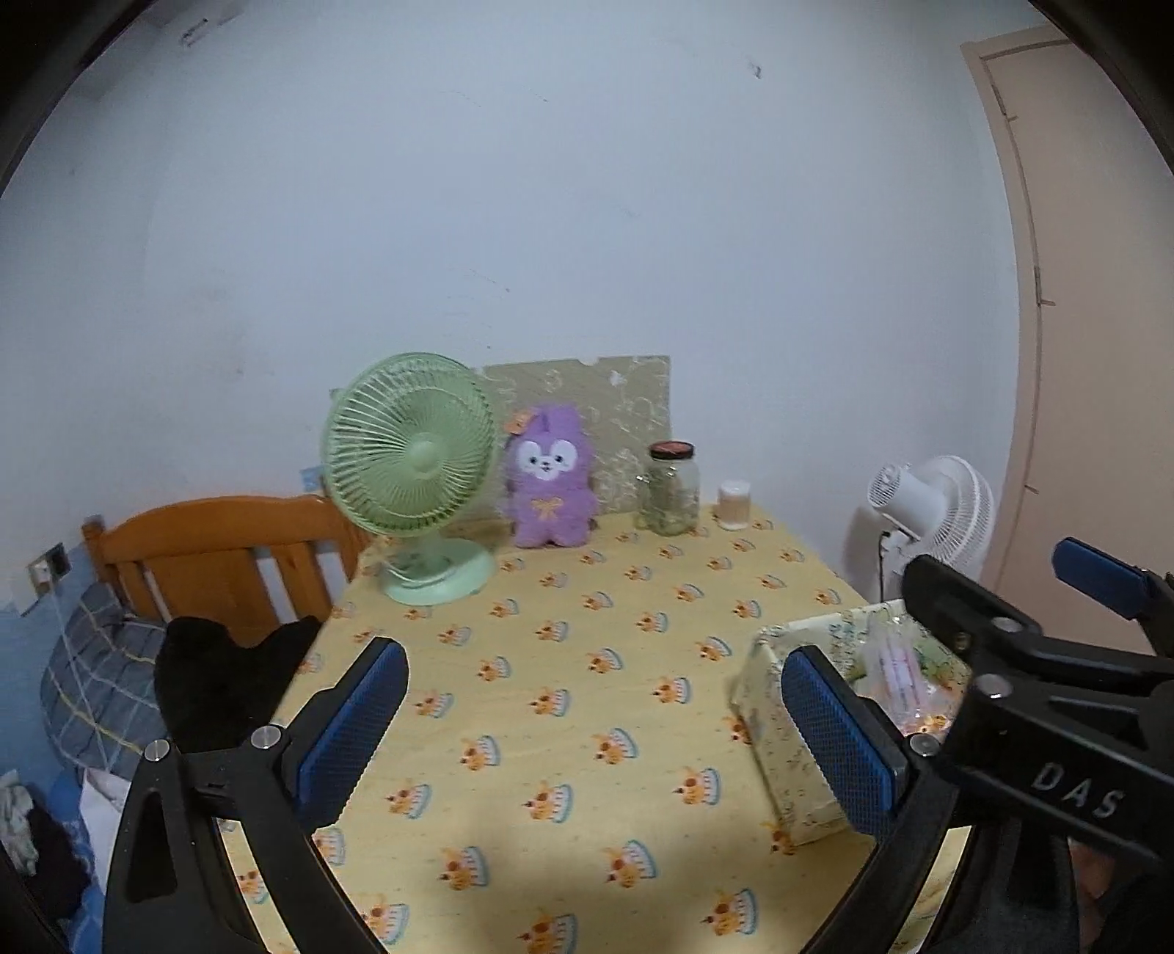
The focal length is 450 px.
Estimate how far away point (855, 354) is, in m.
0.759
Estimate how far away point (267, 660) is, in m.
0.734
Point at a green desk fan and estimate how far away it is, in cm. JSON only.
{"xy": [408, 456], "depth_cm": 45.6}
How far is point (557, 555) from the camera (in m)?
0.686
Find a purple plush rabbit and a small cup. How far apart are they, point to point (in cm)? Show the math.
Purple plush rabbit: pixel (547, 476), depth ≈ 68.2 cm
Small cup: pixel (734, 504), depth ≈ 71.9 cm
Offset across the image ≈ 30.6 cm
Depth offset = 71.9 - 68.2 = 3.7 cm
Straight-line distance = √(offset across the image² + depth offset²) = √(30.6² + 3.7²) = 30.8 cm
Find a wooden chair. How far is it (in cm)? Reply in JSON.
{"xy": [212, 550], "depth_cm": 70.5}
